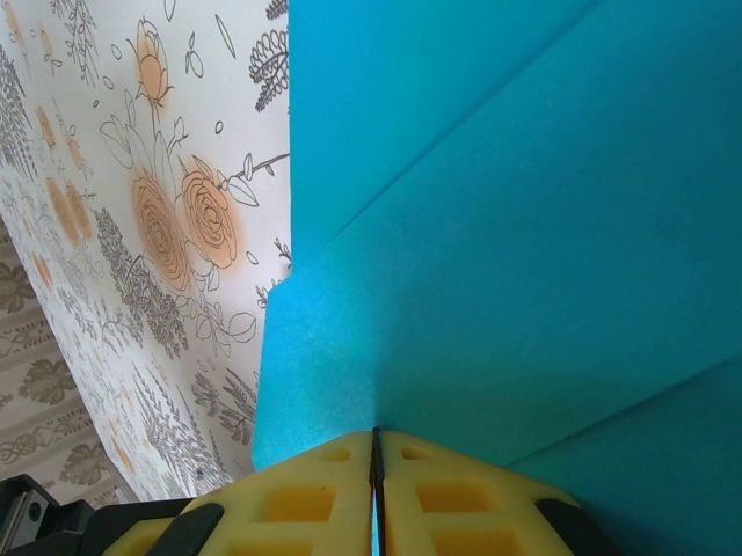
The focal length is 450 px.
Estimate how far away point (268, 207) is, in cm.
9.5
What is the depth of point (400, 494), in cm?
6.5
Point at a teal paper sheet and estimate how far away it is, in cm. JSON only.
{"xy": [539, 278], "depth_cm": 5.6}
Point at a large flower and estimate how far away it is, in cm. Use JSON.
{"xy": [160, 232], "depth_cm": 14.7}
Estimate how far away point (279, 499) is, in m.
0.067
